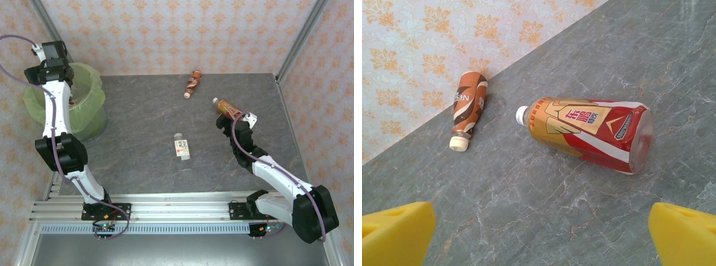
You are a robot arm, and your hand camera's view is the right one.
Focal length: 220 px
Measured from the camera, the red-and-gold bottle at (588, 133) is 221 mm away.
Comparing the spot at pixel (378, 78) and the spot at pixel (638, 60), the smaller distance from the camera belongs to the spot at pixel (638, 60).
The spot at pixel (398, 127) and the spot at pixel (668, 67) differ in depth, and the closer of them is the spot at pixel (668, 67).
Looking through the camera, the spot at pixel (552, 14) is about 462 mm away.
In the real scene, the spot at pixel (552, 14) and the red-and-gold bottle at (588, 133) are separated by 349 mm, point to point.
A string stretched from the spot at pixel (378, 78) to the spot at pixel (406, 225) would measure 519 mm.
